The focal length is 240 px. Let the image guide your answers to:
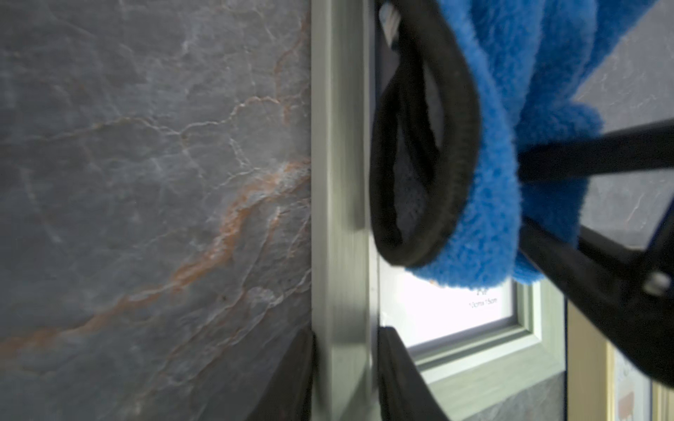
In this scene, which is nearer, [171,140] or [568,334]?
[171,140]

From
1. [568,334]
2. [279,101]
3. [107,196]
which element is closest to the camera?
[107,196]

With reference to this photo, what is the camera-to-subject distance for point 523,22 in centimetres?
6.3

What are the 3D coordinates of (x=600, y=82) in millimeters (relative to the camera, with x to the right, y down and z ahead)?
(216, -97, 194)

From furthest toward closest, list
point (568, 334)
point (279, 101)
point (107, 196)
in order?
point (568, 334) → point (279, 101) → point (107, 196)

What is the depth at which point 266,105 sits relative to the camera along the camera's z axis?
0.306 feet

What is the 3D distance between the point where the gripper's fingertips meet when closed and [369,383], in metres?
0.021

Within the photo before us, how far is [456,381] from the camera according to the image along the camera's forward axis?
12.0 centimetres

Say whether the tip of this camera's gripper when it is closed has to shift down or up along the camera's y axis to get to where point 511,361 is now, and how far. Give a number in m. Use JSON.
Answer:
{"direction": "down", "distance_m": 0.034}

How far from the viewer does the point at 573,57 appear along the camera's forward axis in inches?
2.85

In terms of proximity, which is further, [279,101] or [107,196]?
[279,101]

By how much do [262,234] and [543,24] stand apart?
112 mm

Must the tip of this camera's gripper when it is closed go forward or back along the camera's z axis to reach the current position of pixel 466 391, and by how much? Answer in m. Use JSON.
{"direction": "forward", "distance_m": 0.028}

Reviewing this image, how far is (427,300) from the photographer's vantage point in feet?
0.394

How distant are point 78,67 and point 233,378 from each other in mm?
109

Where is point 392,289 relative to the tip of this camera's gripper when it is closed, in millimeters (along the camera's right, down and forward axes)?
(25, -14, 17)

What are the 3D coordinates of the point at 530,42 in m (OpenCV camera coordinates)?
(0.052, -0.042, 0.064)

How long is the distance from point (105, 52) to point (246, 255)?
0.250 ft

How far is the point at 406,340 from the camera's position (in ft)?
0.375

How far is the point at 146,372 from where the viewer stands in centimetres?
7.8

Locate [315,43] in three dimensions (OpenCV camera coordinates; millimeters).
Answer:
(-9, -64, 98)

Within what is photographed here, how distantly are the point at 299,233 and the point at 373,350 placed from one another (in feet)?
0.179

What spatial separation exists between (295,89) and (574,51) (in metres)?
0.093

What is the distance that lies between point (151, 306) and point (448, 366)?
13.2 cm

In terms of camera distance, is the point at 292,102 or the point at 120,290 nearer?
the point at 120,290

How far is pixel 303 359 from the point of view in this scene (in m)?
0.078

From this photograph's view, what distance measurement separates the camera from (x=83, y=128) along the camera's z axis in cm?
7.3
